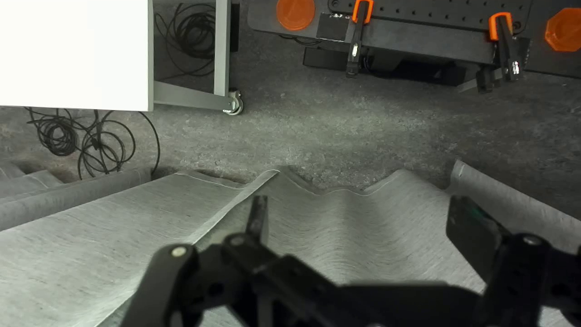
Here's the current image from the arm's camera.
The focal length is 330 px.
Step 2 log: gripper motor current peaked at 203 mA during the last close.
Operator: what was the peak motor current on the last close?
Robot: 203 mA
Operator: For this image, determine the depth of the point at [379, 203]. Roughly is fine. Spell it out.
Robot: One hundred ten centimetres.
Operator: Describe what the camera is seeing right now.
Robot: A top-down view of grey fabric draped below the gripper, with a grey floor, a white table and a black work surface with orange-and-black clamps beyond it.
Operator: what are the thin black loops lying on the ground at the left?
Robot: coiled cable
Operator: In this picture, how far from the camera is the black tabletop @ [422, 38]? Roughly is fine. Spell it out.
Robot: Fifty-six centimetres.
